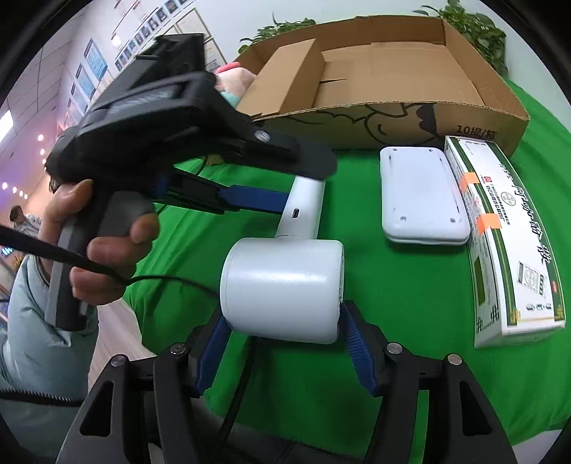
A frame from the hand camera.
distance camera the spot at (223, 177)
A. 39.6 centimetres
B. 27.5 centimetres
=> B. 27.5 centimetres
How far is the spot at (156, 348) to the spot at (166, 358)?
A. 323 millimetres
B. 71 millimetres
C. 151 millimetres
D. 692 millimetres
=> C. 151 millimetres
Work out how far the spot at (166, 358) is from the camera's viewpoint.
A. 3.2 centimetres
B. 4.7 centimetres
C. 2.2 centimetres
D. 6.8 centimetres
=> D. 6.8 centimetres
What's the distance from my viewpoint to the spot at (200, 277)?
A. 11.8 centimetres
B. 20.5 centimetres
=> B. 20.5 centimetres
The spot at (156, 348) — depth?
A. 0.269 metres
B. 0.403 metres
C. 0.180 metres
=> C. 0.180 metres
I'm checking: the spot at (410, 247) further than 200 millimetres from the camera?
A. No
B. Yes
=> A. No
